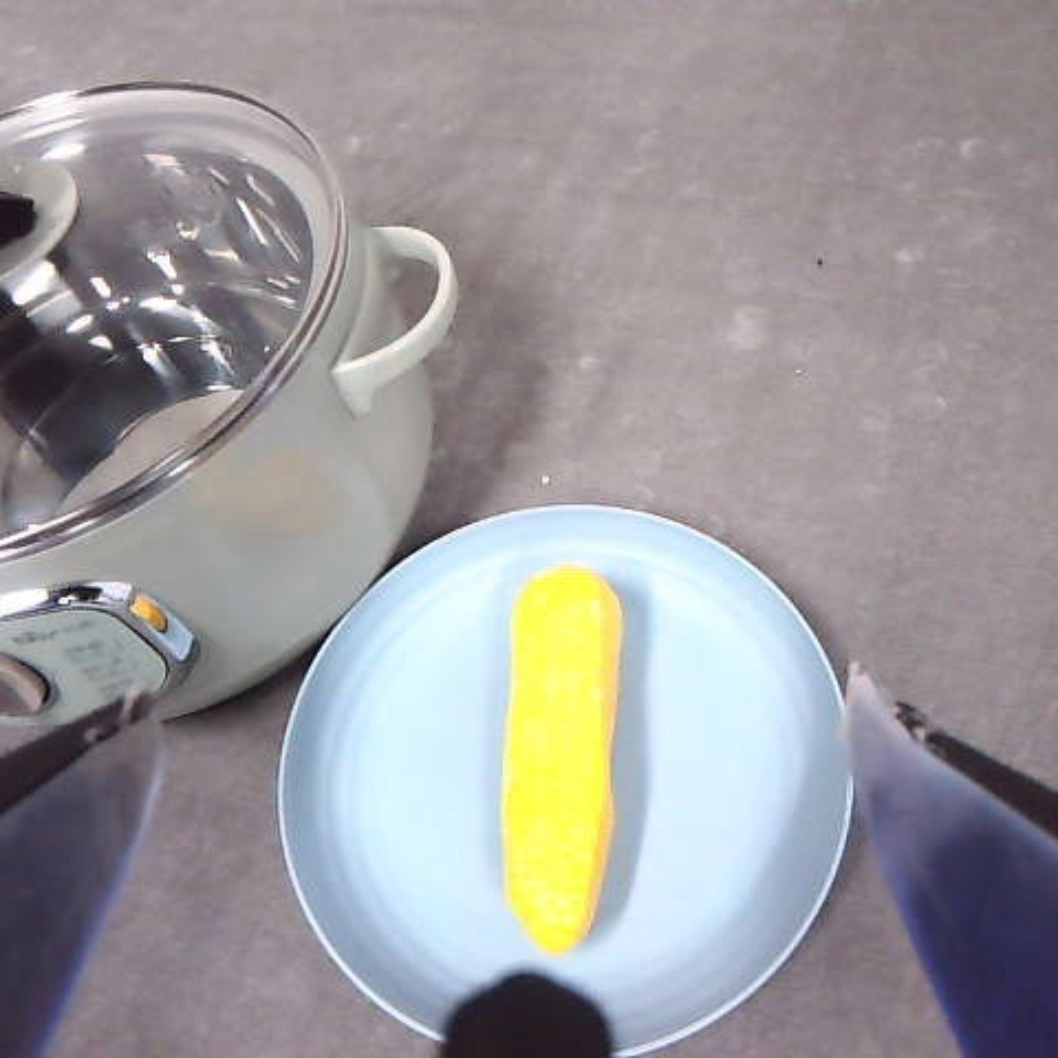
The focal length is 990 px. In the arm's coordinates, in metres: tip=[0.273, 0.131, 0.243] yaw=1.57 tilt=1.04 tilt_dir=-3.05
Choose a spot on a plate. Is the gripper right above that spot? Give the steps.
Plate: pixel (730, 783)
Going straight down, the gripper lands at: (618, 1054)
Error right in the picture ≈ 0.045 m
Error up in the picture ≈ 0.082 m
Picture right, in the arm's axes = (cos(yaw), sin(yaw)) = (cos(1.57), sin(1.57)) = (0.001, 1.000)
Picture up, in the arm's axes = (-sin(yaw), cos(yaw)) = (-1.000, 0.001)
Move = error right * picture right + error up * picture up = 0.045 * (0.001, 1.000) + 0.082 * (-1.000, 0.001) = (-0.082, 0.045) m
Goal = tip + move = (0.273, 0.131) + (-0.082, 0.045) = (0.191, 0.176) m
Distance to move = sqrt((-0.082)^2 + 0.045^2) = 0.094 m
Lined up (within 0.02 m)? 0.094 >= 0.02, so no
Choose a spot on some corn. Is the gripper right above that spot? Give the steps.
Corn: pixel (565, 611)
Going straight down, the gripper lands at: (618, 1054)
Error right in the picture ≈ -0.008 m
Error up in the picture ≈ 0.134 m
Picture right, in the arm's axes = (cos(yaw), sin(yaw)) = (cos(1.57), sin(1.57)) = (0.001, 1.000)
Picture up, in the arm's axes = (-sin(yaw), cos(yaw)) = (-1.000, 0.001)
Move = error right * picture right + error up * picture up = -0.008 * (0.001, 1.000) + 0.134 * (-1.000, 0.001) = (-0.134, -0.008) m
Goal = tip + move = (0.273, 0.131) + (-0.134, -0.008) = (0.139, 0.123) m
Distance to move = sqrt((-0.134)^2 + (-0.008)^2) = 0.134 m
Lined up (within 0.02 m)? 0.134 >= 0.02, so no
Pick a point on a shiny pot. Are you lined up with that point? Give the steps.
Shiny pot: pixel (113, 461)
Going straight down, the gripper lands at: (618, 1054)
Error right in the picture ≈ -0.217 m
Error up in the picture ≈ 0.246 m
Picture right, in the arm's axes = (cos(yaw), sin(yaw)) = (cos(1.57), sin(1.57)) = (0.001, 1.000)
Picture up, in the arm's axes = (-sin(yaw), cos(yaw)) = (-1.000, 0.001)
Move = error right * picture right + error up * picture up = -0.217 * (0.001, 1.000) + 0.246 * (-1.000, 0.001) = (-0.246, -0.217) m
Goal = tip + move = (0.273, 0.131) + (-0.246, -0.217) = (0.027, -0.086) m
Distance to move = sqrt((-0.246)^2 + (-0.217)^2) = 0.328 m
Lined up (within 0.02 m)? 0.328 >= 0.02, so no
